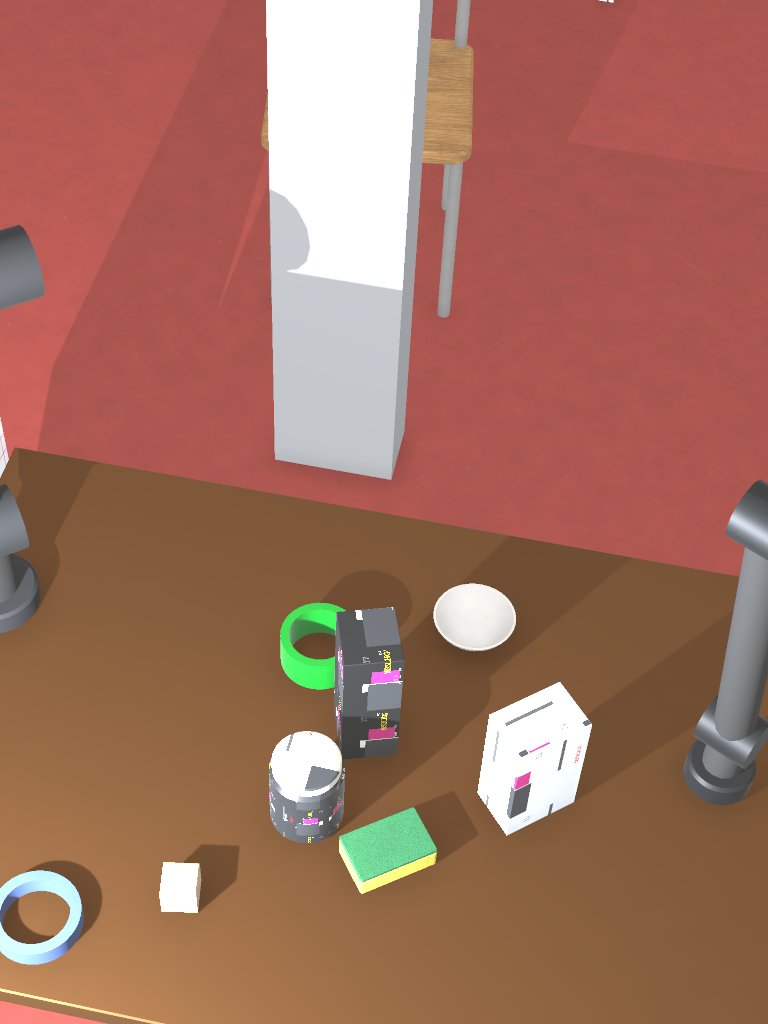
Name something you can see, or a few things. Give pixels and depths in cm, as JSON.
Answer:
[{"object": "bowl", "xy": [474, 617], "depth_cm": 212.4}, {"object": "box", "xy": [533, 757], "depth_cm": 181.4}]

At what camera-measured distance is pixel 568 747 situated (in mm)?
1842

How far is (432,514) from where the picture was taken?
11.190ft

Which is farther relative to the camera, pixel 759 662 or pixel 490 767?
pixel 490 767

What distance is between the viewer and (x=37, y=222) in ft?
12.991

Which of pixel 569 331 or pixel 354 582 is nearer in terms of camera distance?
pixel 354 582

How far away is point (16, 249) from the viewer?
5.992 ft

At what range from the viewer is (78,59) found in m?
4.393

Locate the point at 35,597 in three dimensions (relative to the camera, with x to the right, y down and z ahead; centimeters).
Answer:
(-43.8, 10.7, 209.2)

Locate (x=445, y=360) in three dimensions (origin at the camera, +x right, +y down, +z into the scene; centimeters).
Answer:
(13.7, -33.7, 370.5)

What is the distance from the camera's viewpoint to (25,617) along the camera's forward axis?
208.7cm

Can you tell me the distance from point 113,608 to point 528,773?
1.967ft

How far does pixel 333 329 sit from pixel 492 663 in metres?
1.238

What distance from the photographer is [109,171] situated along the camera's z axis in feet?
13.433

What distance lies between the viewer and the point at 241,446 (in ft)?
11.529

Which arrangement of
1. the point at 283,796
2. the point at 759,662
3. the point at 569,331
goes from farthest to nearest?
the point at 569,331, the point at 283,796, the point at 759,662

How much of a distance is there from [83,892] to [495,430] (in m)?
1.903

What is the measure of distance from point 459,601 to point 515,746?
1.160ft
